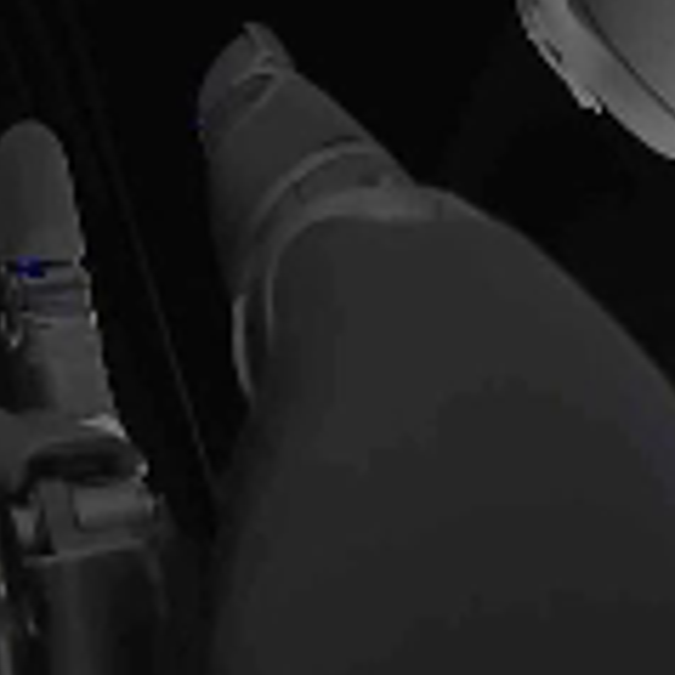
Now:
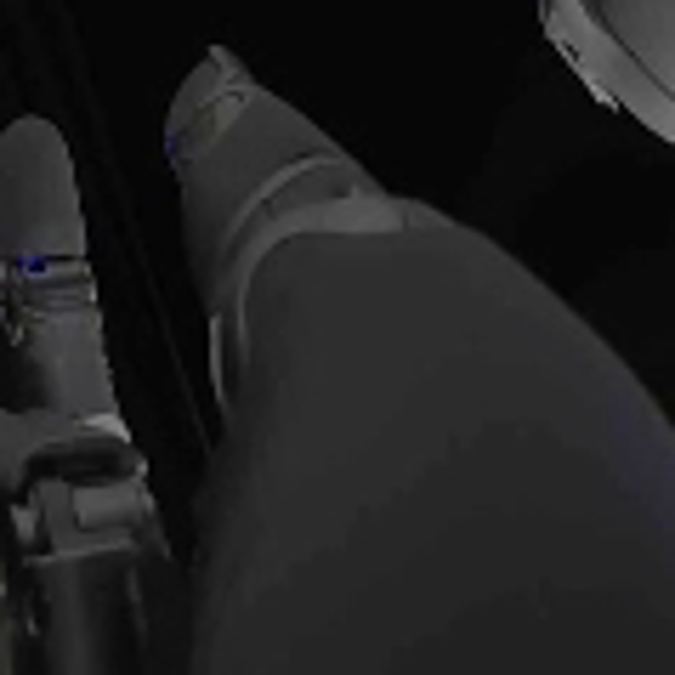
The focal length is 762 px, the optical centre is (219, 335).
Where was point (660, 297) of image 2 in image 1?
[638, 252]
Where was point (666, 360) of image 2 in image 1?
[641, 315]
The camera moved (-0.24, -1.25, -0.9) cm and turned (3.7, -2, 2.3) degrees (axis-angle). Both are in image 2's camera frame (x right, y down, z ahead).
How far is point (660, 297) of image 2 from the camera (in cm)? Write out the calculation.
In image 1: (638, 252)
Lens distortion: too large to triangulate
Depth: about 99.6 cm
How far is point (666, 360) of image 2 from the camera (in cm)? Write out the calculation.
In image 1: (641, 315)
Lens distortion: too large to triangulate
Depth: about 102.3 cm
